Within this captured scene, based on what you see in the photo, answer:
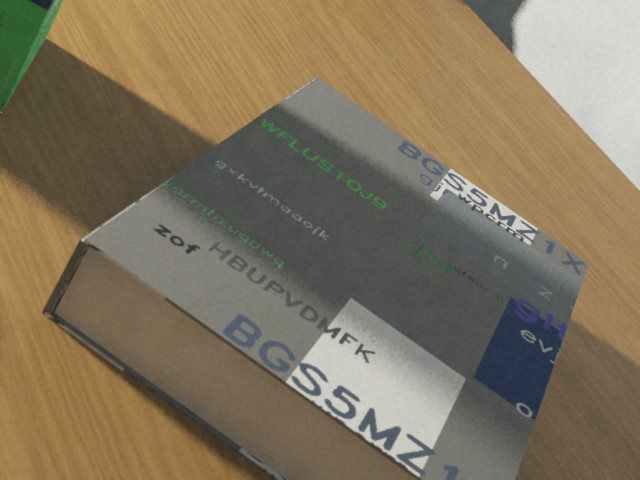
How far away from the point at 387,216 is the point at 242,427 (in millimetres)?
117

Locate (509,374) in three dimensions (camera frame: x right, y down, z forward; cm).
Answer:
(5.7, 4.1, 36.9)

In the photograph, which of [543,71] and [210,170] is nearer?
[210,170]

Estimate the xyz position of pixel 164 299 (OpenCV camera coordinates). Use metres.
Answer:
(-0.040, 0.015, 0.311)

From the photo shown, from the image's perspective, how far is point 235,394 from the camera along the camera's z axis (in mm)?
316

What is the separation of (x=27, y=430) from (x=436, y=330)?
0.433 ft

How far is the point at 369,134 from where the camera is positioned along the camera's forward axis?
45.9cm

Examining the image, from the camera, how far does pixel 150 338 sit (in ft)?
1.046

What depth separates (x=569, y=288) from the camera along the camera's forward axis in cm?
44.1

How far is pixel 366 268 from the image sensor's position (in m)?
0.376

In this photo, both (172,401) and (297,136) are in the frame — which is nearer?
(172,401)

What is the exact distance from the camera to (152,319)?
0.316 meters

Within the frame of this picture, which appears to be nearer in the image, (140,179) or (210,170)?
(210,170)

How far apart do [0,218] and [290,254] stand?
0.084m

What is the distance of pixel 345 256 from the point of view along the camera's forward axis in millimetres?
375

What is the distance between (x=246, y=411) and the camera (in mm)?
317

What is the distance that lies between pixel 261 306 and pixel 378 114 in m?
0.242
